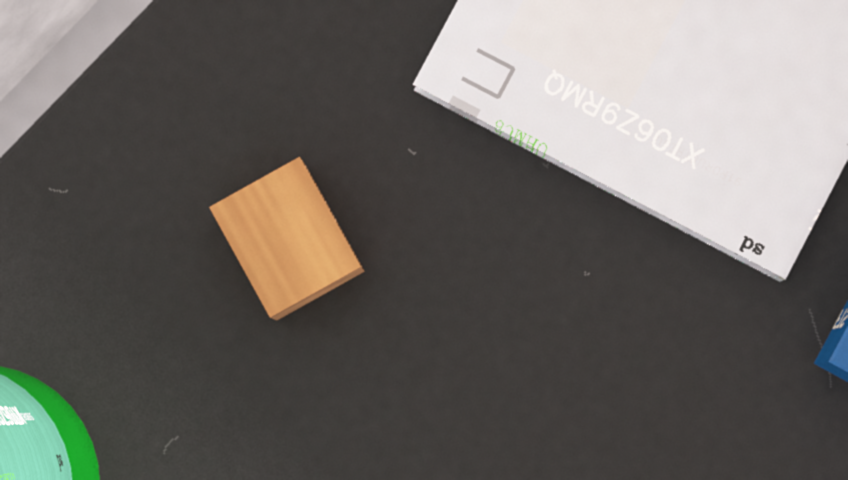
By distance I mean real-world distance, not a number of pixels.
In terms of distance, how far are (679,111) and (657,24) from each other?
2.8 centimetres

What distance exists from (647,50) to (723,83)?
0.083 feet

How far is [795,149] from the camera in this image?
57.0cm

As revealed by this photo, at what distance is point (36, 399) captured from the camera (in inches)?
21.38

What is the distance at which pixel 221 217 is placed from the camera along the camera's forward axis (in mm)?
564

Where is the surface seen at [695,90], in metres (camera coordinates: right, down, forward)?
(0.083, -0.046, 0.572)

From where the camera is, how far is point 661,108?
1.877 ft

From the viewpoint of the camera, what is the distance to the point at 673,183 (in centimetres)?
57.0

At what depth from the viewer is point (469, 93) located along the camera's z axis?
1.883 feet

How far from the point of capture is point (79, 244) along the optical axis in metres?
0.58

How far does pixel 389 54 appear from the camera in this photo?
587 millimetres

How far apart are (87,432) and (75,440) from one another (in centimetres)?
2.2

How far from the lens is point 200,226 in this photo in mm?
584

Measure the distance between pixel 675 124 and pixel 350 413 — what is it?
0.438 ft

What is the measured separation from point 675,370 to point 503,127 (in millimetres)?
92

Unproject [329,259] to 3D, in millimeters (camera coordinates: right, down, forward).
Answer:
(-28, 6, 562)

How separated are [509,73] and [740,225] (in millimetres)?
84

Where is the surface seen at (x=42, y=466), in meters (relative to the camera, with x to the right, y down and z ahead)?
(-0.103, 0.061, 0.505)
